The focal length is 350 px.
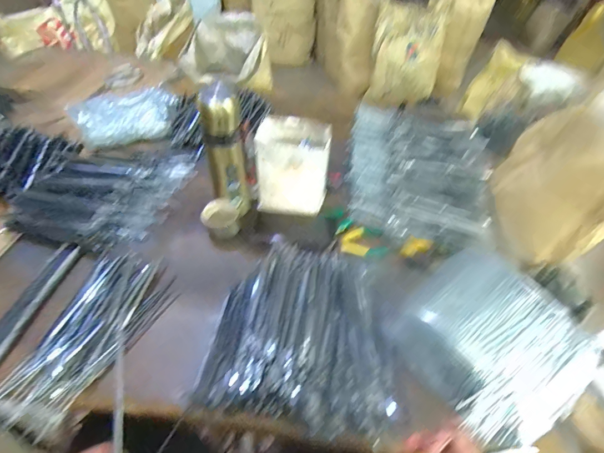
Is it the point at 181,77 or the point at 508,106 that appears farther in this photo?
the point at 508,106

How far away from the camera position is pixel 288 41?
93.25 inches

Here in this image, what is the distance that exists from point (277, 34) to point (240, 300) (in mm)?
2312

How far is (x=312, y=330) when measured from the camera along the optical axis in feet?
1.52

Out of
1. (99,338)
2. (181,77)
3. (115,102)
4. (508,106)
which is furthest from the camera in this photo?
(508,106)

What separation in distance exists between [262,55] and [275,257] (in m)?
1.03

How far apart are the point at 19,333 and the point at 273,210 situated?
1.367 feet

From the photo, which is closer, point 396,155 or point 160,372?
point 160,372

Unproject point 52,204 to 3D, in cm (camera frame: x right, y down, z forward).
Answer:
(-43.8, -3.9, 64.7)

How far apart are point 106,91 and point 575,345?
1119mm

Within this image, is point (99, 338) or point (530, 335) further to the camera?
point (99, 338)

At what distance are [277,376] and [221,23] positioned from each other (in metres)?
1.34

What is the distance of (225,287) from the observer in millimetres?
573

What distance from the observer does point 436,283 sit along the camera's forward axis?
1.732 feet

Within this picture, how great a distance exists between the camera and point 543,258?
3.457 ft

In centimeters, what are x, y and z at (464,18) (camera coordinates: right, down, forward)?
(102.6, -130.4, 217.3)

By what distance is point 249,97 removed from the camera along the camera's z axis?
91.4cm

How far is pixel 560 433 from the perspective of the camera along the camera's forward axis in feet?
2.30

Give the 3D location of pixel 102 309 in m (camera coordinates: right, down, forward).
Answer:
(-0.289, 0.121, 0.531)

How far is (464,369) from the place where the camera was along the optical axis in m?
0.42

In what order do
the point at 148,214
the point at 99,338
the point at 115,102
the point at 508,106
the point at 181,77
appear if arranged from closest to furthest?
the point at 99,338 → the point at 148,214 → the point at 115,102 → the point at 181,77 → the point at 508,106

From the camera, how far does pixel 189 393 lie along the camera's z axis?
18.61 inches

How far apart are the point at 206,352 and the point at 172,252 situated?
0.19 meters
